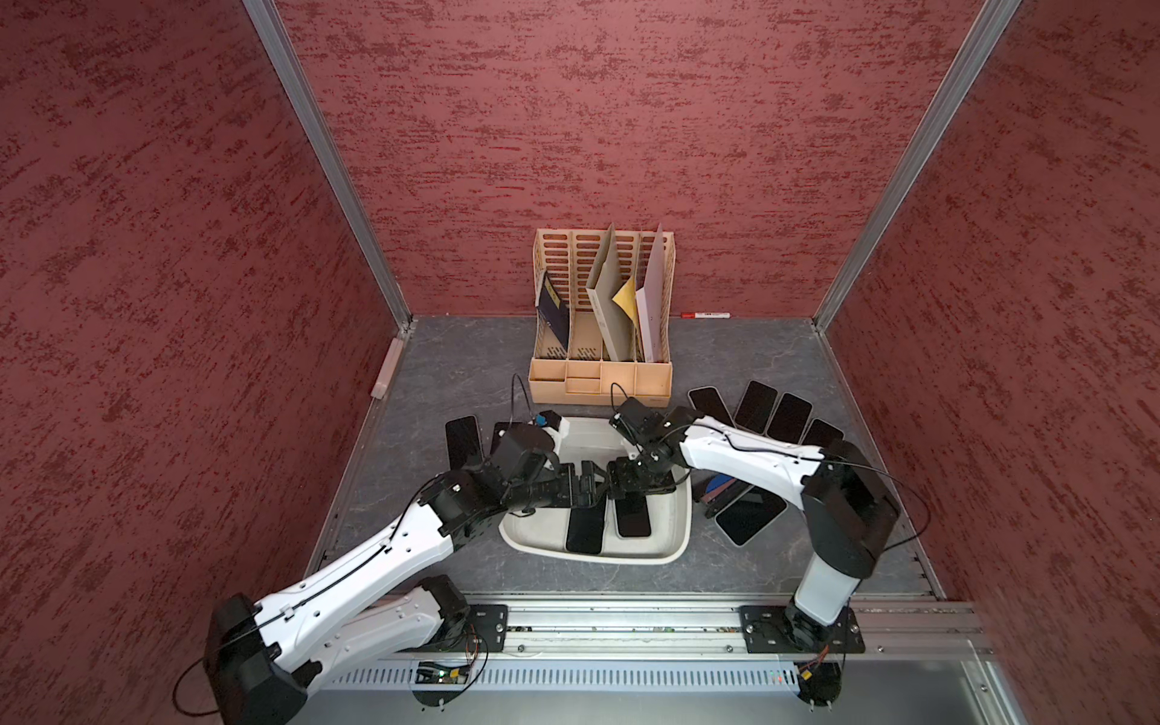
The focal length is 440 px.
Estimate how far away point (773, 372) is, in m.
1.127
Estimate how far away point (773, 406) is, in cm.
104.3
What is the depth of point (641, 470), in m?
0.744
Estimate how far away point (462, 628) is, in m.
0.678
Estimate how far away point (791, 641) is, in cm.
73.7
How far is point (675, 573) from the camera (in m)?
0.820
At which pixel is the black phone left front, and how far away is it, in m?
(464, 433), 0.997 m
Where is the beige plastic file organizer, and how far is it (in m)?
(604, 301), 0.916 m
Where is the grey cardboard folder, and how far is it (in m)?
(620, 327), 1.029 m
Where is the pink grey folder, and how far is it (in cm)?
(650, 330), 95.9 cm
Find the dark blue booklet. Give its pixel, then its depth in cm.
(553, 307), 113.8 cm
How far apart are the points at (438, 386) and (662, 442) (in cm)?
66.1
